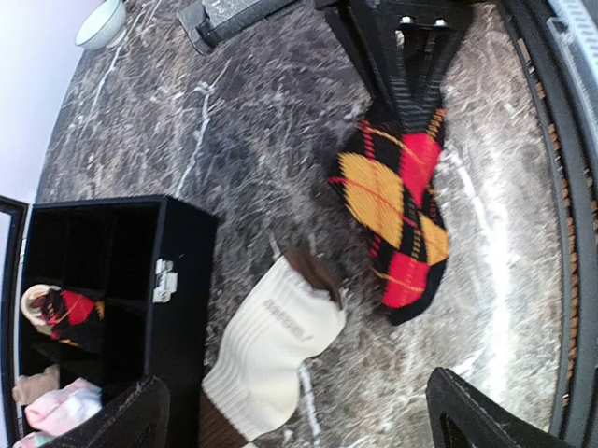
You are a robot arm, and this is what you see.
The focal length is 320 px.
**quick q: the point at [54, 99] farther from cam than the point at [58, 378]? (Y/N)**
Y

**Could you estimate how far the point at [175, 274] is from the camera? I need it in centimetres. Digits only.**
23.3

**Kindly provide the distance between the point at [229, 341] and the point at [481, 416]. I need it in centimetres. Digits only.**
21.7

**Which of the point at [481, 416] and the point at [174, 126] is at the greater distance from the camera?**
point at [174, 126]

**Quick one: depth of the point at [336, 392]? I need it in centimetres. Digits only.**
22.7

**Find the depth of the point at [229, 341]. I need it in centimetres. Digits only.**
24.7

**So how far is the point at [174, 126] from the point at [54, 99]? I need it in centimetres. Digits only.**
39.1

